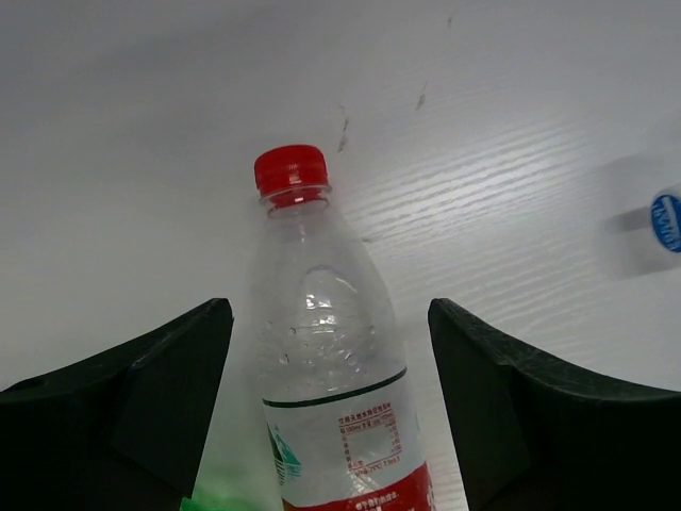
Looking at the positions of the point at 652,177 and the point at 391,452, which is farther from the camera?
the point at 652,177

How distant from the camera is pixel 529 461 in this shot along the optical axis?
0.231ft

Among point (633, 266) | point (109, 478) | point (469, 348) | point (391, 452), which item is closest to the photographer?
point (109, 478)

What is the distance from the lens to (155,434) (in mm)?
93

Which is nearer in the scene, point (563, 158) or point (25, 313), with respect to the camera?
point (563, 158)

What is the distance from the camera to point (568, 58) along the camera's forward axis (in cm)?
20.9

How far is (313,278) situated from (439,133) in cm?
10.4

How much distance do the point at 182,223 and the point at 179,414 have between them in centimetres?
14.0

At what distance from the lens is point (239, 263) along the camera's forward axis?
0.717 feet

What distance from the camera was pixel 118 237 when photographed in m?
0.23

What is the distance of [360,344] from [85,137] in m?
0.20

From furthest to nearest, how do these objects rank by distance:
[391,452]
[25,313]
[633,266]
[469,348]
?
[25,313]
[633,266]
[391,452]
[469,348]

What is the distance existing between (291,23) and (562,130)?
0.504 ft

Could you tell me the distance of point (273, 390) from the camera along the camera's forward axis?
0.526 ft

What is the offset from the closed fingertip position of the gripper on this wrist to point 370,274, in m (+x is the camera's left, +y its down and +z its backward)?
(-0.019, -0.010, -0.050)

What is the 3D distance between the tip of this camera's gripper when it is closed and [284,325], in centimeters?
2.3

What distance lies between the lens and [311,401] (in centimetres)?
15.2

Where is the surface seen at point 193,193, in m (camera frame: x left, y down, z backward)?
(0.081, -0.037, -0.224)

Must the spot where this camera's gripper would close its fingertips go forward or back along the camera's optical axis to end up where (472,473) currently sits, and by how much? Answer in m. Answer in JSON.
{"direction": "back", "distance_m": 0.048}

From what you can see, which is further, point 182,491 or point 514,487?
point 182,491

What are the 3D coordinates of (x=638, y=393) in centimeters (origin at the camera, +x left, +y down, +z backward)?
(-4.4, 1.9, -6.1)

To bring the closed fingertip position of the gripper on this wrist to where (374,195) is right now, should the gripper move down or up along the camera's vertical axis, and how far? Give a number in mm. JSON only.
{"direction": "up", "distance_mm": 50}

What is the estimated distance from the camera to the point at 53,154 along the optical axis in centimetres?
23.5

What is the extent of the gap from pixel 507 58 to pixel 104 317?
0.25 m

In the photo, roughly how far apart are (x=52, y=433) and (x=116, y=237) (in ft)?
0.62

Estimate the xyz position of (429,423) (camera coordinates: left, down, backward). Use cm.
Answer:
(-4.2, 7.9, -20.3)

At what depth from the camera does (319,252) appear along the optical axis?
0.18 m
